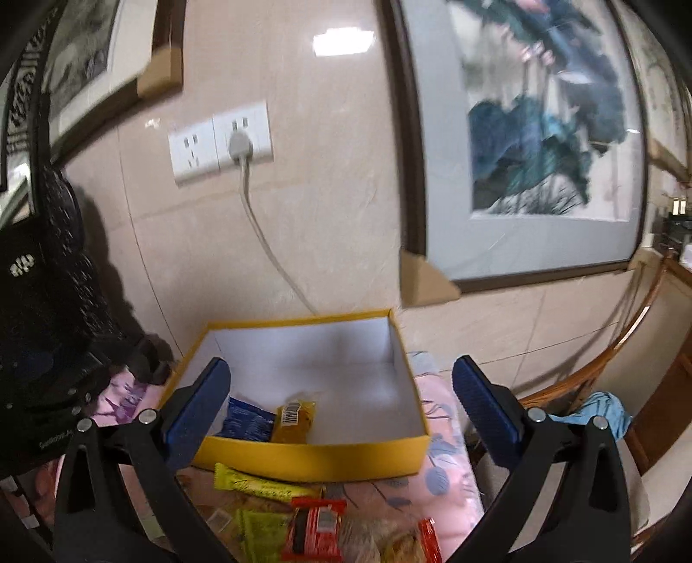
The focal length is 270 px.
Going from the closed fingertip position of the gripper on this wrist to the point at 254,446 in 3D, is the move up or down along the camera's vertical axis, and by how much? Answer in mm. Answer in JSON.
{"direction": "down", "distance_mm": 126}

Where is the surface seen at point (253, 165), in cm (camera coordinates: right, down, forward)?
(-13.1, -17.3, 34.6)

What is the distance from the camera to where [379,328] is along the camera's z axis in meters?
0.428

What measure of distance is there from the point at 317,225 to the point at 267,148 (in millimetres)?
139

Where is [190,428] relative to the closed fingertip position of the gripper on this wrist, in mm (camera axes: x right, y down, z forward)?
(-51, 11, -62)

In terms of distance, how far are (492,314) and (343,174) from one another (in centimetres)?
38.3

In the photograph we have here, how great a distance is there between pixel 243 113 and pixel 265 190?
0.126 m

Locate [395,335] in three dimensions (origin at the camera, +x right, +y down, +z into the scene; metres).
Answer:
(0.078, 0.077, 0.384)

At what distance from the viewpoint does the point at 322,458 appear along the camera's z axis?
227mm

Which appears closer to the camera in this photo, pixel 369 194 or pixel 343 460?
pixel 343 460

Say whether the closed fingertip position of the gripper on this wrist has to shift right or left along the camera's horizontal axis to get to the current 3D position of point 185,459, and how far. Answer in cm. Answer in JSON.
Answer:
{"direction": "left", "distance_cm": 5.1}

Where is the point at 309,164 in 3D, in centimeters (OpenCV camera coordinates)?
(-4.9, -16.9, 34.9)

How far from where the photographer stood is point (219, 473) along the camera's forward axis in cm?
24.1

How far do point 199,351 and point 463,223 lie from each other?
460mm

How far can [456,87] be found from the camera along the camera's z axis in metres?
0.263

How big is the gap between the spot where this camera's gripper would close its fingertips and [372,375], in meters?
0.343

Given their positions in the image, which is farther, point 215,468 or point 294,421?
point 294,421

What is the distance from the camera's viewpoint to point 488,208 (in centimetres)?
34.5

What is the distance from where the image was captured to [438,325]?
475mm

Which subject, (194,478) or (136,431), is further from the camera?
(194,478)

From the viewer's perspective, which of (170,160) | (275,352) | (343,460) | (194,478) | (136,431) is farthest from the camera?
(275,352)

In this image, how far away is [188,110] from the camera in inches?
11.67

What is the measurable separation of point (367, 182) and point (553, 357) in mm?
674

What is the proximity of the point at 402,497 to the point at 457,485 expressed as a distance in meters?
0.073

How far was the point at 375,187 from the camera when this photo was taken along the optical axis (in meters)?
0.365

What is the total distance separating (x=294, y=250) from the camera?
0.407 meters

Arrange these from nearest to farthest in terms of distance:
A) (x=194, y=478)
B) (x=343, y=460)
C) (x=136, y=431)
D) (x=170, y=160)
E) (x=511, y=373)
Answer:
(x=136, y=431) → (x=343, y=460) → (x=194, y=478) → (x=170, y=160) → (x=511, y=373)
